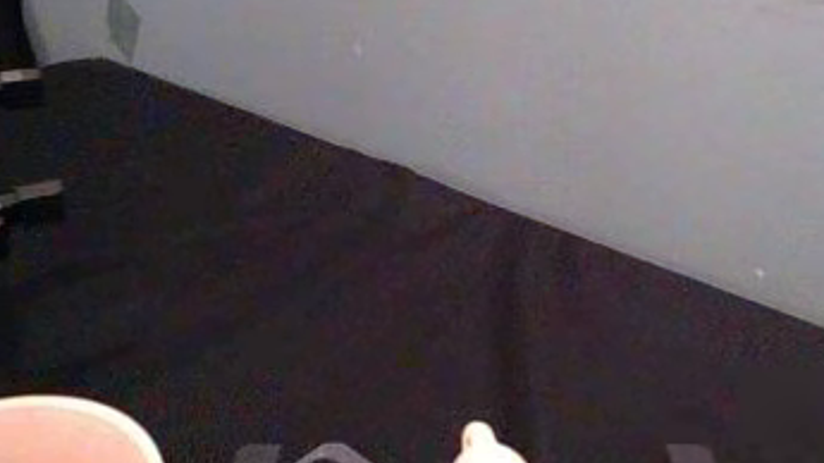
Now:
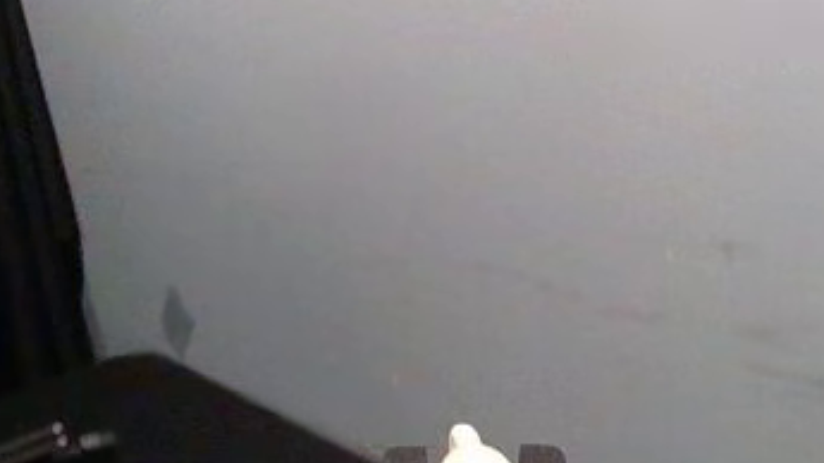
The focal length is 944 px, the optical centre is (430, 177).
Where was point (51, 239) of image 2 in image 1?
out of view
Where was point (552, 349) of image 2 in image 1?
out of view
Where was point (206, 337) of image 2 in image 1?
[153, 34]
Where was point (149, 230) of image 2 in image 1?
out of view
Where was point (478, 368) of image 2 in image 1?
[449, 23]
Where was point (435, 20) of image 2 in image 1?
out of view
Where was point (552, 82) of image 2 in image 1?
out of view
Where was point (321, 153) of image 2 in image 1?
out of view
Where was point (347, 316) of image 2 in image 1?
out of view
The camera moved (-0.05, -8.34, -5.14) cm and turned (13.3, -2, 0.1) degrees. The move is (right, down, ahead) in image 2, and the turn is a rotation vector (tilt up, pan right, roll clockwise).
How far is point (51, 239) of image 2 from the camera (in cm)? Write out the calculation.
Match in image 1: out of view, so can't triangulate
Depth ≈ 103.0 cm
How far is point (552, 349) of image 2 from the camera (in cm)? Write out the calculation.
Match in image 1: out of view, so can't triangulate
Depth ≈ 54.8 cm
